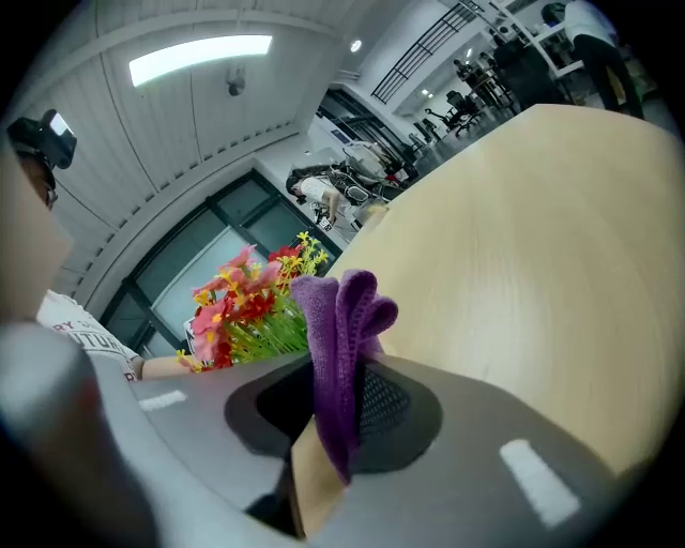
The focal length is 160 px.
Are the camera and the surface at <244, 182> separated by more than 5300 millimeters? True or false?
false

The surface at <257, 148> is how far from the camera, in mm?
~2180 millimeters

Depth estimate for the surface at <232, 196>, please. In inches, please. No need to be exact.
~93 inches

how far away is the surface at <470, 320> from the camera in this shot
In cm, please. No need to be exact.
~13 centimeters

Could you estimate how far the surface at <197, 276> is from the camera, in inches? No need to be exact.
~73 inches

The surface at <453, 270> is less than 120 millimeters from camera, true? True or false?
false

